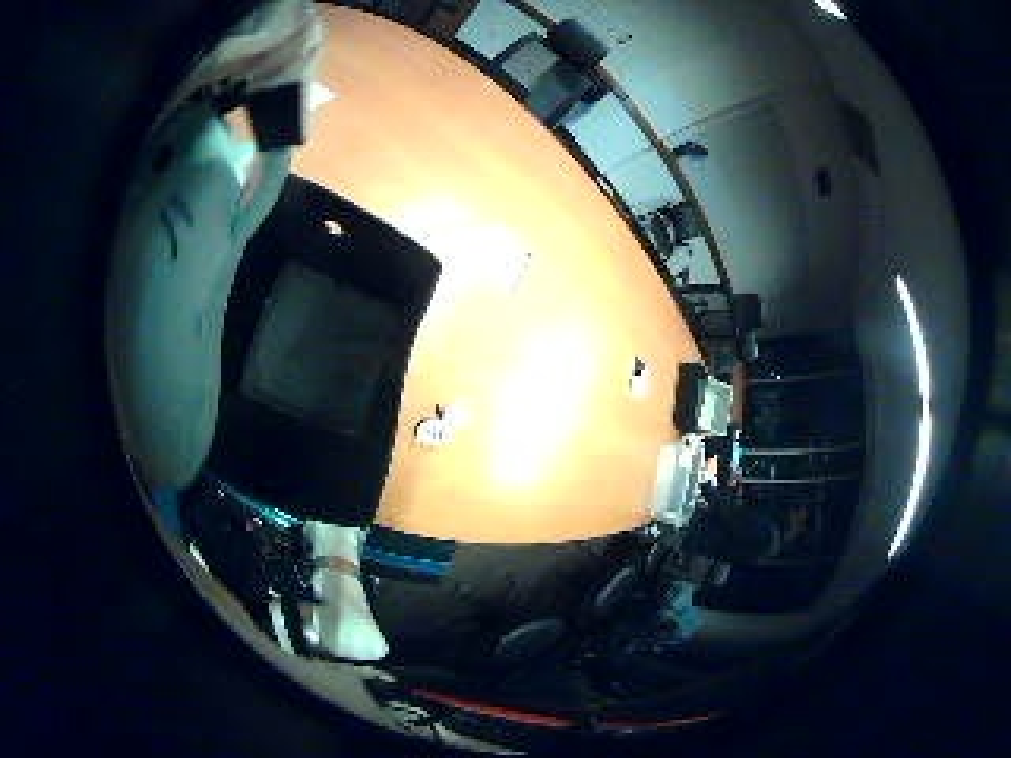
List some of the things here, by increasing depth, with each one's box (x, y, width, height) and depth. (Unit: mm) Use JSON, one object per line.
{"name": "small white object", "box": [414, 417, 38, 31], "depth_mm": 427}
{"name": "small white object", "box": [629, 360, 22, 38], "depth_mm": 1008}

